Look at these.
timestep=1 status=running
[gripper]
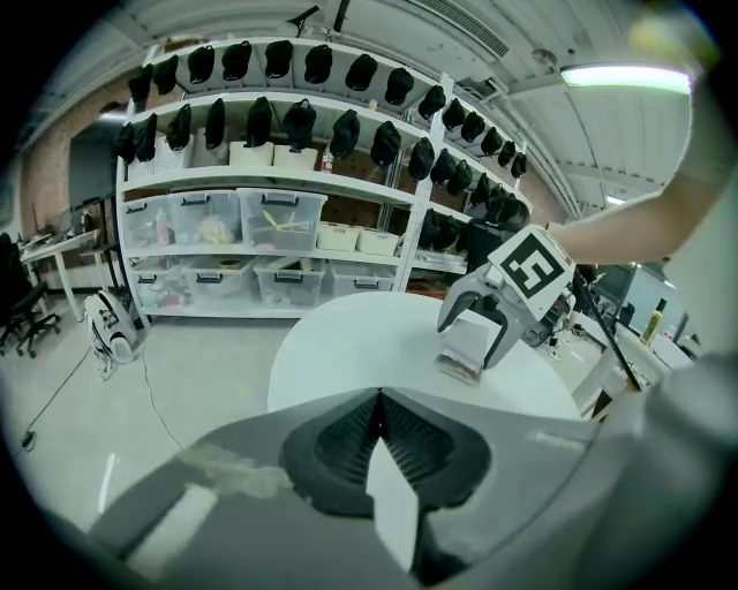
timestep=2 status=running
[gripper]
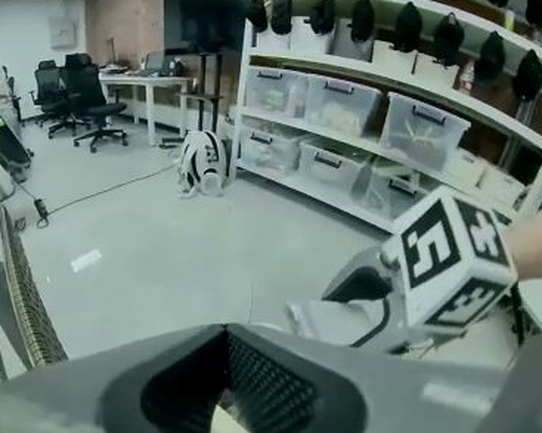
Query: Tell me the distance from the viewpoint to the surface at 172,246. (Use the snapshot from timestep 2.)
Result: 109.1 cm from the camera.
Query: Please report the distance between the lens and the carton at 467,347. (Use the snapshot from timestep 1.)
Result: 23.3 cm from the camera.
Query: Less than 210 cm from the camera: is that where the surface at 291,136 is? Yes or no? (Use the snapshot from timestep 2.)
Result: yes
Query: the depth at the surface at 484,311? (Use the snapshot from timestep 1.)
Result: Approximately 107.0 cm.
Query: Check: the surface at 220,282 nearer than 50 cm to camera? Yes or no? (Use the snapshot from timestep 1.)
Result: no
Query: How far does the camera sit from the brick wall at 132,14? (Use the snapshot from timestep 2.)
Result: Estimated at 214.1 cm.
